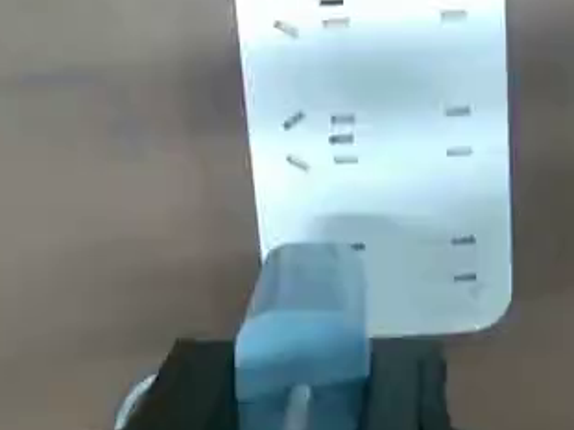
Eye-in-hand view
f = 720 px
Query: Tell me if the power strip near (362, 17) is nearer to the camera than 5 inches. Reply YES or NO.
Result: NO
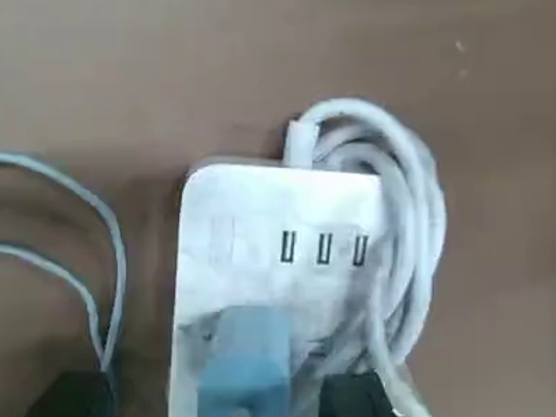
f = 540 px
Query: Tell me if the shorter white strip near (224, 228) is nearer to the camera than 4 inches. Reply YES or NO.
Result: NO
